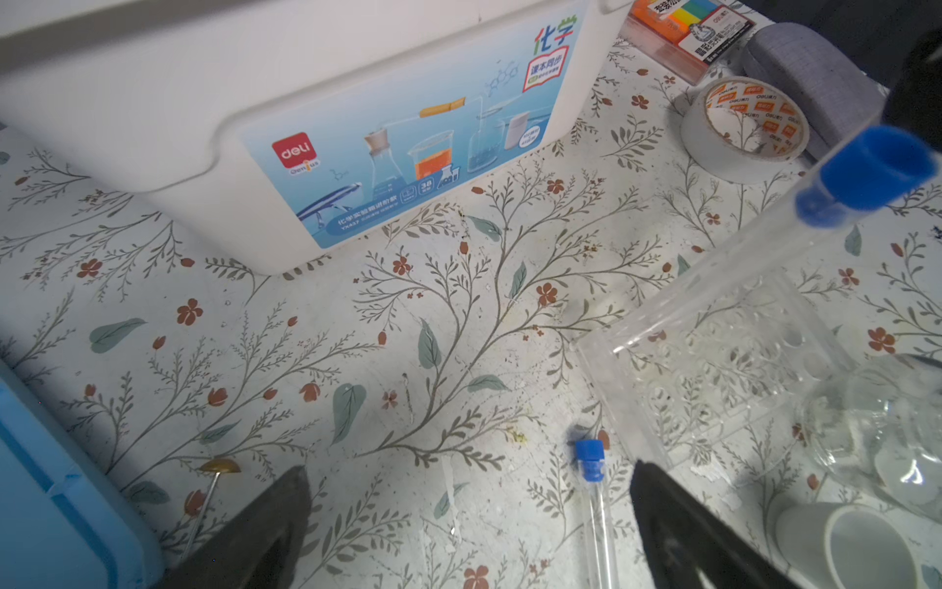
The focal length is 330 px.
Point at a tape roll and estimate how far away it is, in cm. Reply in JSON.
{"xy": [744, 127], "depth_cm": 30.1}
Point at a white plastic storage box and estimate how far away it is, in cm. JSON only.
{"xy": [289, 119], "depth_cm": 13.7}
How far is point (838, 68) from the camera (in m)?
0.275
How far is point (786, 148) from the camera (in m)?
0.278
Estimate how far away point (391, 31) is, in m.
0.129
